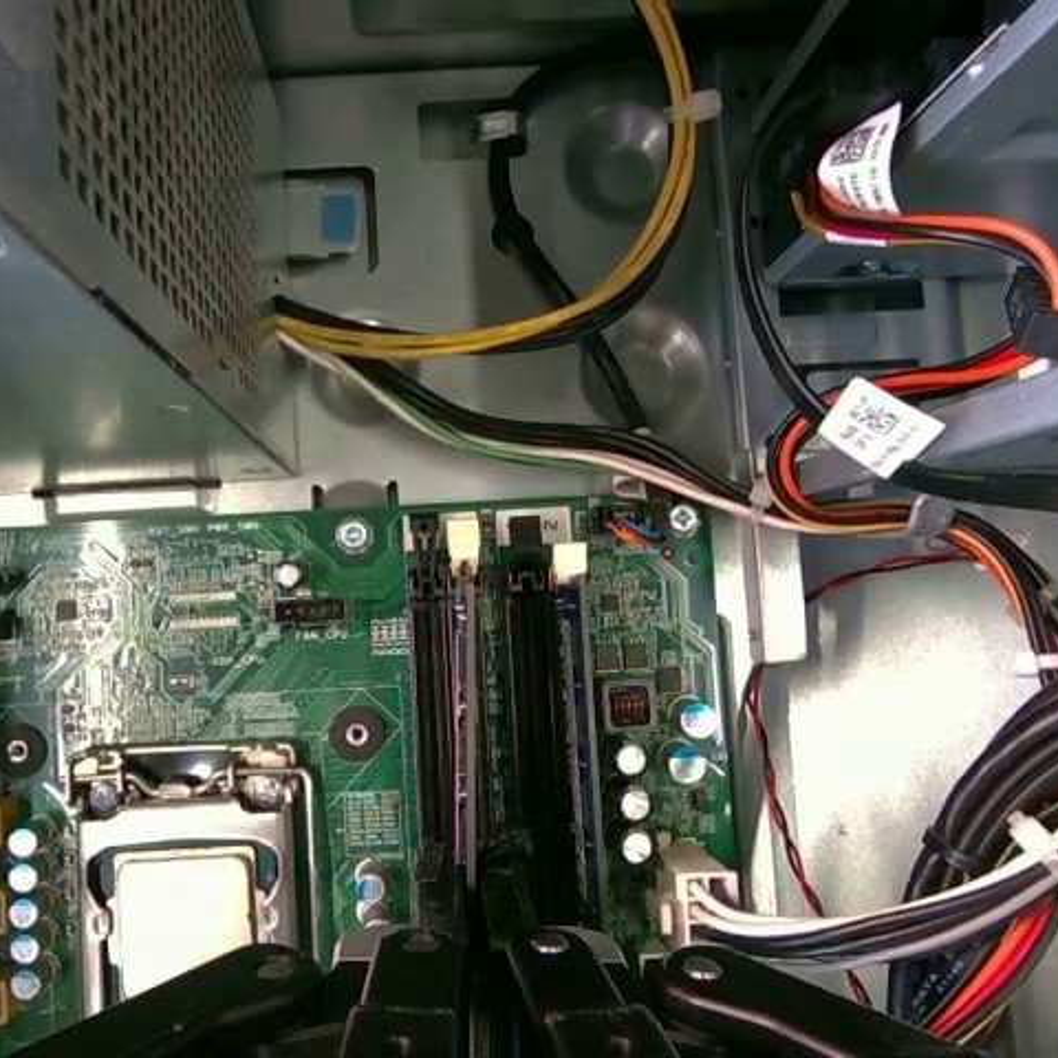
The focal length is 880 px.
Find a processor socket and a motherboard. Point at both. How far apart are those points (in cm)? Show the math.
Processor socket: at (199, 849), depth ≈ 18.4 cm
Motherboard: at (31, 770), depth ≈ 19.1 cm
Offset across the image ≈ 4.1 cm
Depth offset = 19.1 - 18.4 = 0.7 cm
Straight-line distance = √(offset across the image² + depth offset²) = √(4.1² + 0.7²) = 4.2 cm
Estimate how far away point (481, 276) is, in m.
0.209
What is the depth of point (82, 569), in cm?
19.5
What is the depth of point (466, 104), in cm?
21.1
